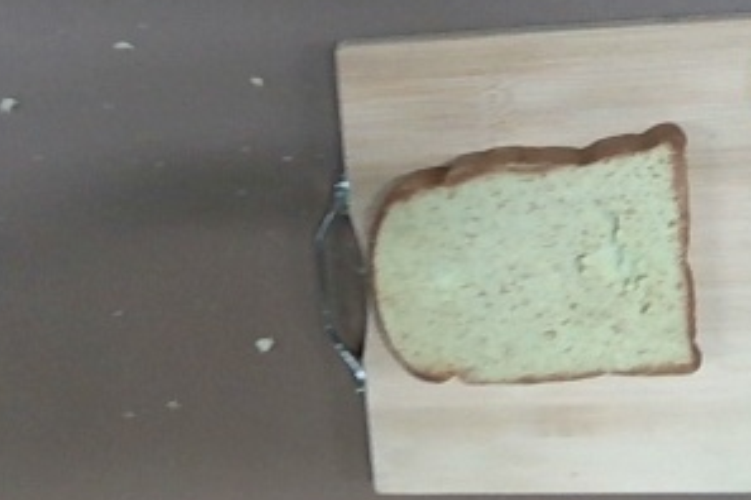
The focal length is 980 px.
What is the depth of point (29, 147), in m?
0.475
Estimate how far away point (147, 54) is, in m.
0.452
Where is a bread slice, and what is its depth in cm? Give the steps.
Position in the image: (522, 263)
Edge pixels: (373, 269), (686, 247)
Span in the image = sqrt((686 - 373)^2 + (269 - 247)^2) = 314 px
Real span: about 13.7 cm
Depth = focal length * real span / span in the image = 980 * 13.7 / 314 = 42.8 cm
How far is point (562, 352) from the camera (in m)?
0.448
